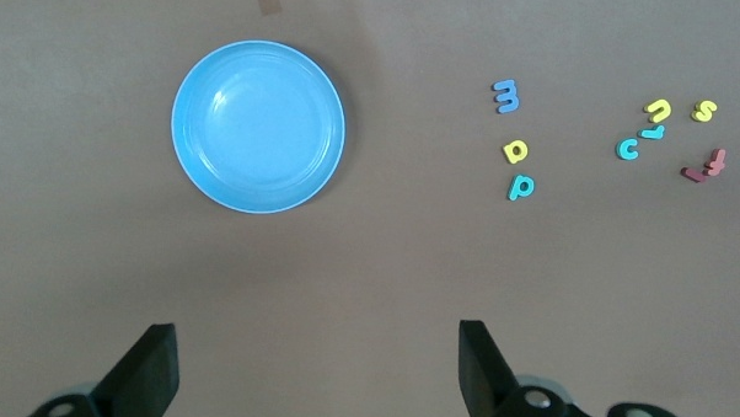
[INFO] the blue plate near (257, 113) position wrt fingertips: Left 10 cm, up 7 cm, forward 40 cm.
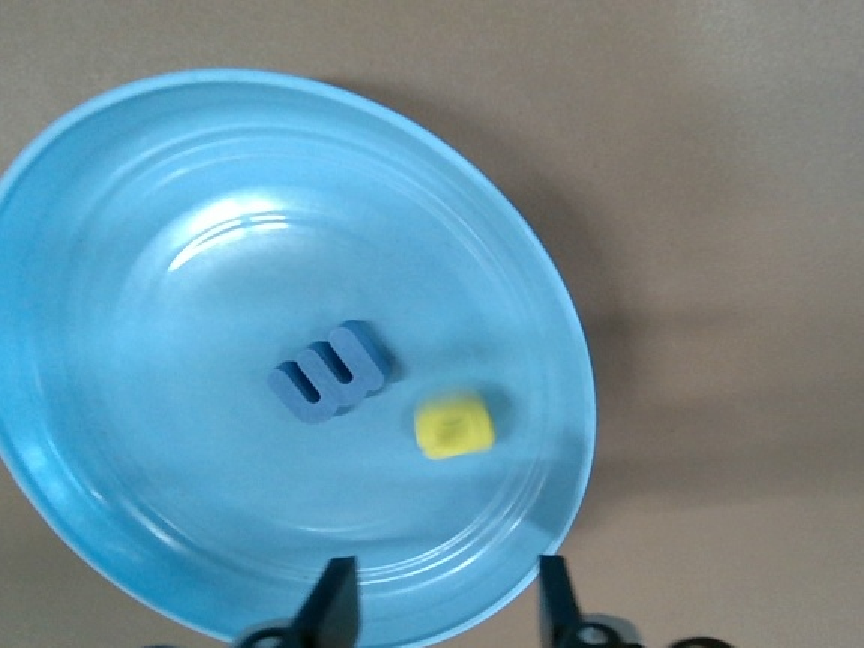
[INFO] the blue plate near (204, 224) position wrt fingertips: Left 8 cm, up 10 cm, forward 2 cm.
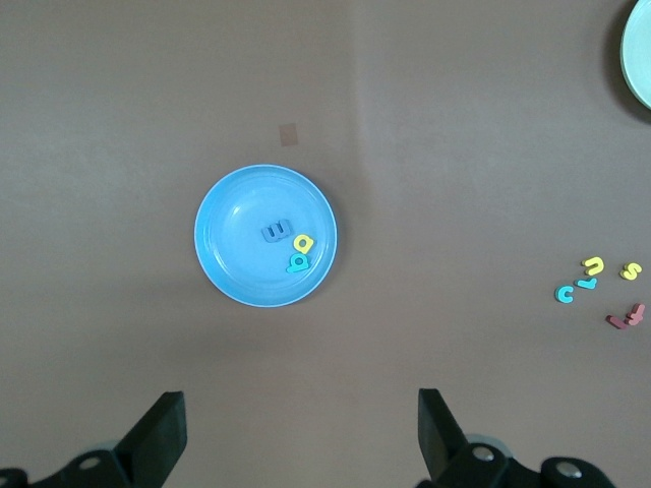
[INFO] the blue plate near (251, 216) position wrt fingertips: Left 10 cm, up 7 cm, forward 41 cm.
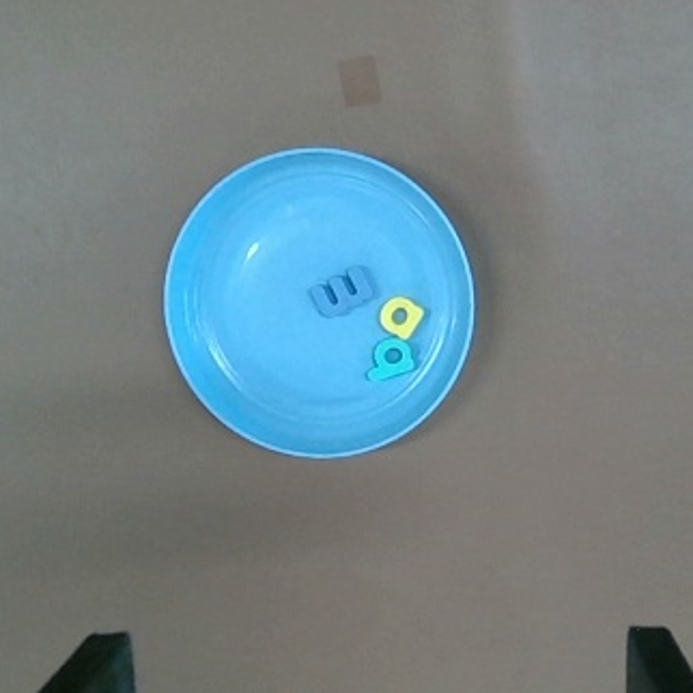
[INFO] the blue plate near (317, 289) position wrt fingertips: Left 7 cm, up 6 cm, forward 39 cm.
